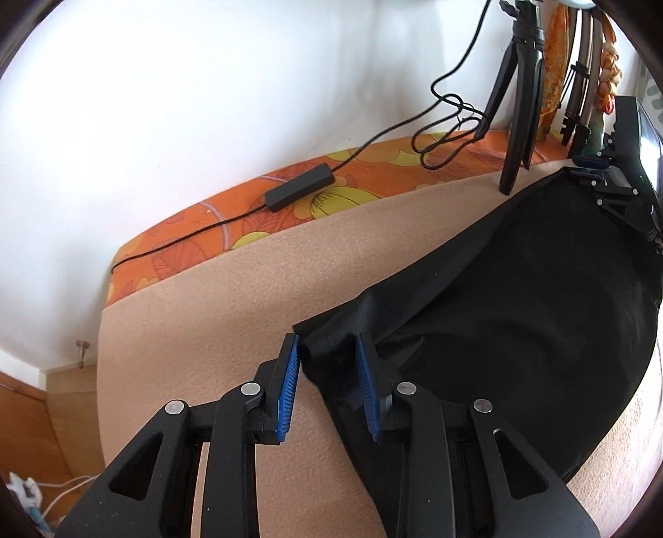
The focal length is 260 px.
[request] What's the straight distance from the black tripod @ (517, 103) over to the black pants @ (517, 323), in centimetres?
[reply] Roughly 19.0 centimetres
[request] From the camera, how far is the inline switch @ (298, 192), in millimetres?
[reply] Roughly 225 millimetres
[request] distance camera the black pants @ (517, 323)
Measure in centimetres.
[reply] Roughly 13.3 centimetres
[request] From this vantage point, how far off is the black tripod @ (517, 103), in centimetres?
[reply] Roughly 14.2 centimetres
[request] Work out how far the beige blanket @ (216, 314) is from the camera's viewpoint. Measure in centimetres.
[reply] Roughly 18.8 centimetres
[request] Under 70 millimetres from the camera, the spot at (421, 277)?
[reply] No
